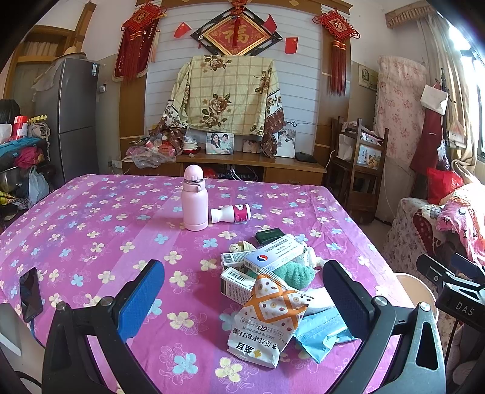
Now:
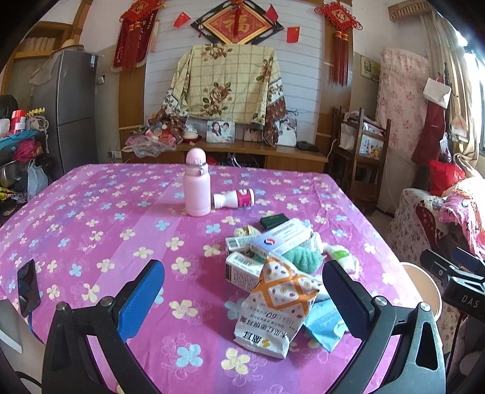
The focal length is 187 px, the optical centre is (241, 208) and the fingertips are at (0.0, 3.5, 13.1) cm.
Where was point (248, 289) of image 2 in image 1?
[241, 302]
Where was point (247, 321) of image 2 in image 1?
[240, 333]
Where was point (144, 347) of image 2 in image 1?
[143, 355]
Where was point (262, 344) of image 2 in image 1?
[254, 354]
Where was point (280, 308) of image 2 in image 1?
[270, 322]
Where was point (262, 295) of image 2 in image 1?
[253, 309]
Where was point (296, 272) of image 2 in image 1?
[286, 288]
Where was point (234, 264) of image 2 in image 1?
[229, 279]
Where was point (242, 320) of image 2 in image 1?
[235, 332]
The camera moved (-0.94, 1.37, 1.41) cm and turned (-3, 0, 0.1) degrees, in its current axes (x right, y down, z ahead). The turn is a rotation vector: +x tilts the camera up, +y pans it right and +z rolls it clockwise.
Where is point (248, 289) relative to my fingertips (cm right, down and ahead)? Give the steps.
Same point in image 1: (241, 302)
Lens distortion: small
Corrected for the turn = (241, 302) rotated by (3, 0, -0.1) degrees = (241, 290)
Parallax in x = 241 - 248 = -7 px, too small to triangulate
Depth by eye: about 27.8 cm
Right of the camera: about 1.0 cm
Down from the camera: about 12.9 cm
Offset = (right, down, depth) - fingertips = (1.0, 12.9, 27.8) - (0.0, 3.5, 13.1) = (1.0, 9.4, 14.7) cm
Would the fingertips close on that exact spot? no
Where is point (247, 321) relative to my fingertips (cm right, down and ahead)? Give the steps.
Same point in image 1: (240, 333)
Lens distortion: too large to triangulate
Depth by eye: about 20.8 cm
Right of the camera: about 0.7 cm
Down from the camera: about 14.6 cm
Offset = (right, down, depth) - fingertips = (0.7, 14.6, 20.8) - (0.0, 3.5, 13.1) = (0.7, 11.1, 7.7) cm
Would the fingertips close on that exact spot? no
